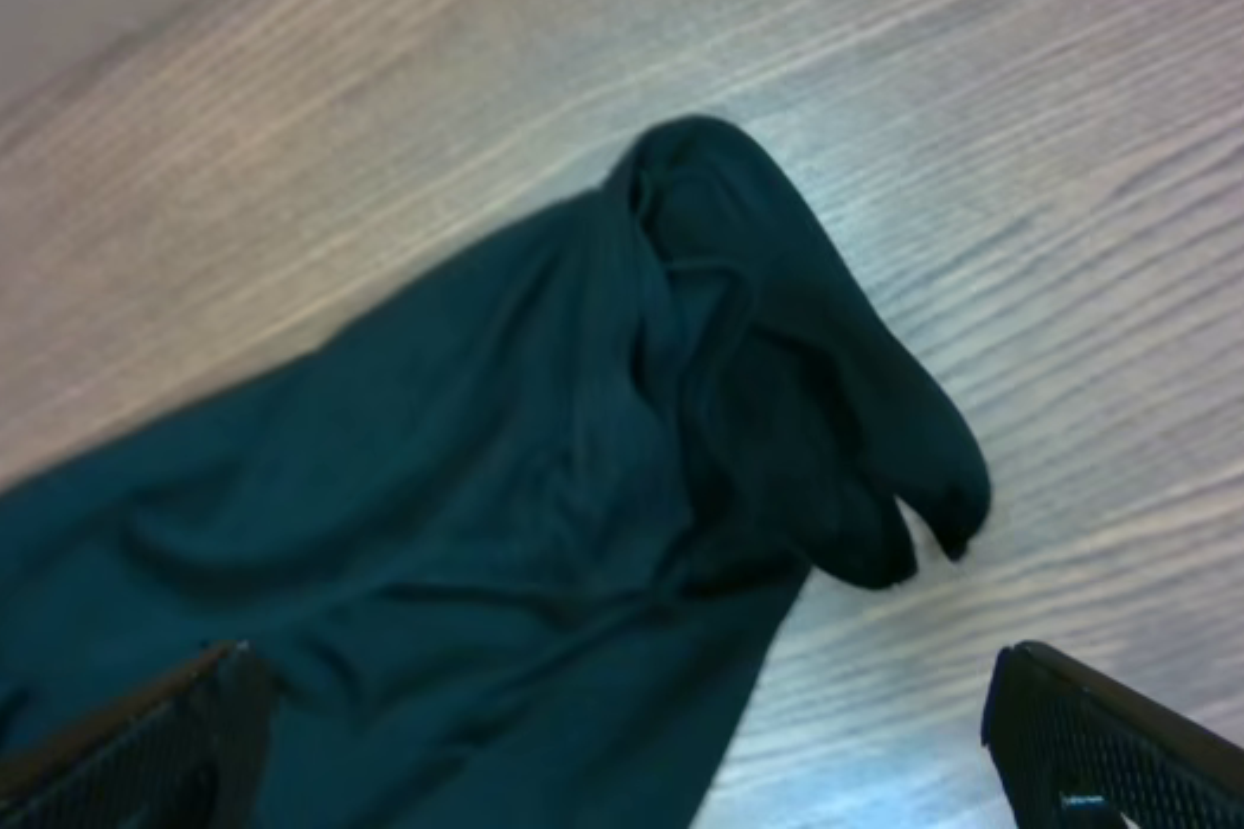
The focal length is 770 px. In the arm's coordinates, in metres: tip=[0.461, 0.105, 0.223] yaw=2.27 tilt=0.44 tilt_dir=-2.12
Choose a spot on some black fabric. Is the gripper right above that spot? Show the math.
Black fabric: at (505, 510)
Spot straight below the gripper: (706, 489)
Gap right in the picture ~ -0.084 m
Gap up in the picture ~ -0.013 m
Picture right, in the arm's axes = (cos(yaw), sin(yaw)) = (cos(2.27), sin(2.27)) = (-0.644, 0.765)
Picture up, in the arm's axes = (-sin(yaw), cos(yaw)) = (-0.765, -0.644)
Move = gap right * picture right + gap up * picture up = -0.084 * (-0.644, 0.765) + (-0.013) * (-0.765, -0.644) = (0.064, -0.056) m
New position = tip + move = (0.461, 0.105) + (0.064, -0.056) = (0.525, 0.049) m
Length of the move = sqrt(0.064**2 + (-0.056)**2) = 0.085 m
Lined up (within 0.02 m)? 0.085 >= 0.02, so no
